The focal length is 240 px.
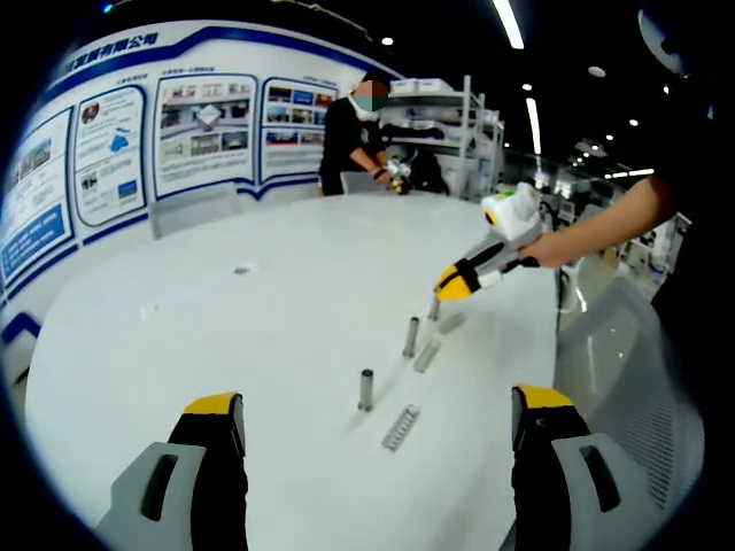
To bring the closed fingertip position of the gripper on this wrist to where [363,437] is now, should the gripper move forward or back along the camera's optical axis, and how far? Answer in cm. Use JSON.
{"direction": "forward", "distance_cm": 8.6}

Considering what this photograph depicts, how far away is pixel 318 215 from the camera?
0.936m

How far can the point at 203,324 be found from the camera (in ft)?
1.035

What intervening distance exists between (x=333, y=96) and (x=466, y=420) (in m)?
3.011

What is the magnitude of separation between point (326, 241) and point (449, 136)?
2.300 meters

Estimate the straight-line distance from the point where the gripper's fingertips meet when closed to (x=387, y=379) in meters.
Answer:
0.165

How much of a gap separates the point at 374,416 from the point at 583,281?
120.63 inches

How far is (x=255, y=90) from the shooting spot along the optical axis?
1488mm

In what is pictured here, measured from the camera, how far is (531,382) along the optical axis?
10.12 inches

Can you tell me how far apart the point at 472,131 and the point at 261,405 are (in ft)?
9.858

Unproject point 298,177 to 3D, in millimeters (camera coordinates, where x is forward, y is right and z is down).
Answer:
(2303, -796, -1095)

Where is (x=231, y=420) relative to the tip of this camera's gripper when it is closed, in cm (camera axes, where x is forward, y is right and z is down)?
(-4.4, -5.9, -0.4)

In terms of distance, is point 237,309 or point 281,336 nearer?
point 281,336

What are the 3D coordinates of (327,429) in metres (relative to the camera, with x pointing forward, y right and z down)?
(0.205, -0.045, 0.146)

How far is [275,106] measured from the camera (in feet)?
5.668

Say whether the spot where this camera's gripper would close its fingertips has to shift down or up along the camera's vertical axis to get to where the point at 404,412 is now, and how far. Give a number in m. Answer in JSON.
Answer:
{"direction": "down", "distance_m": 0.078}

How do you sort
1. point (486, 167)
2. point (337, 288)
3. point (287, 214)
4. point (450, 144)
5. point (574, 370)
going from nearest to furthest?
point (574, 370)
point (337, 288)
point (287, 214)
point (450, 144)
point (486, 167)

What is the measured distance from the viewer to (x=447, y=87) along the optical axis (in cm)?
192.5

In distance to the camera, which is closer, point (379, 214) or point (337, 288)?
point (337, 288)

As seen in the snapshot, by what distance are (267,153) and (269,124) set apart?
0.292 m

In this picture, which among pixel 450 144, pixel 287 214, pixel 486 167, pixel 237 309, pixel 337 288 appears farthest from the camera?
pixel 486 167

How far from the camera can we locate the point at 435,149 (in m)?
2.376

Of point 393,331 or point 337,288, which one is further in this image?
point 337,288

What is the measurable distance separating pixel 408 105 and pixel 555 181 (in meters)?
3.655

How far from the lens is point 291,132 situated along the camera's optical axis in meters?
2.003

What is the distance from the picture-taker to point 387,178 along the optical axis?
1.452 m

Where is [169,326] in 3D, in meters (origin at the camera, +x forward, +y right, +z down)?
(0.294, -0.340, 0.075)
